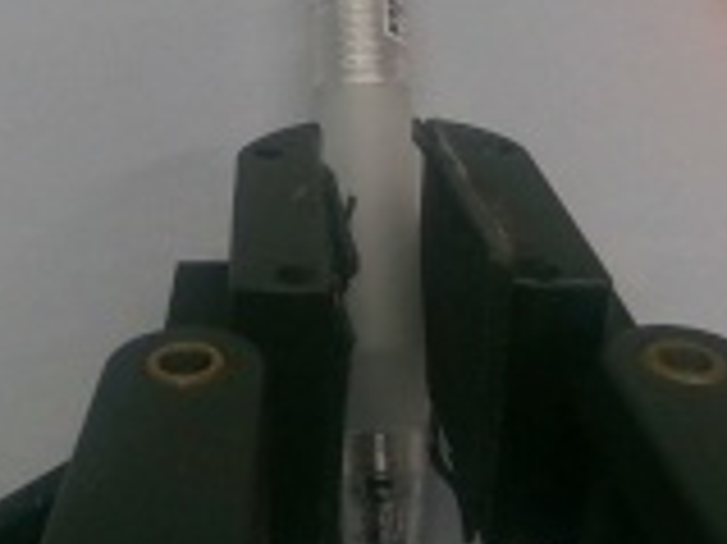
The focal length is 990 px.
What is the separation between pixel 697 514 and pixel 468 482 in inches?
1.05

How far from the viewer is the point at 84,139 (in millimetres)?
116

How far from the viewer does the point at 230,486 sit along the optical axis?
0.062 metres

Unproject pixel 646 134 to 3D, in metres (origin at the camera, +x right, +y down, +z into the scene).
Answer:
(0.034, -0.017, 0.122)

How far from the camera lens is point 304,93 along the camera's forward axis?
0.357 feet

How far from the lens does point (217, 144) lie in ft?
0.383

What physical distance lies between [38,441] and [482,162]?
0.053m

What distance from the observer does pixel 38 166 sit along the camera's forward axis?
0.114 meters

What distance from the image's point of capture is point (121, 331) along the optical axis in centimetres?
10.7

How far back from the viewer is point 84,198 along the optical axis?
4.43 inches

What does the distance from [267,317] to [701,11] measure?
8.2cm

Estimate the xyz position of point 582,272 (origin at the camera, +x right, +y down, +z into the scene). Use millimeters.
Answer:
(17, 0, 79)

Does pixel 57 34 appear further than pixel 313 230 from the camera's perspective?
Yes

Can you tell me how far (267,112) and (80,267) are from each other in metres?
0.027

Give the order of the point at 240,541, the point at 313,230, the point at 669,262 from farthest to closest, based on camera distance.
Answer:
the point at 669,262 → the point at 313,230 → the point at 240,541

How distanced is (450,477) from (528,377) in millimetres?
15

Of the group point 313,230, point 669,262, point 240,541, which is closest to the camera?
point 240,541

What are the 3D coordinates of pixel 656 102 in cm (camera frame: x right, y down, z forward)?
(3.6, -2.1, 12.4)

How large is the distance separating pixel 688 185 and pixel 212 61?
2.32 inches

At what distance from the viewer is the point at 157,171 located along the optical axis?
4.52 inches

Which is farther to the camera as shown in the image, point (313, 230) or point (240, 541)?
point (313, 230)

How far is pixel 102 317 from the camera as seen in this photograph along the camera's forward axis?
0.107 m
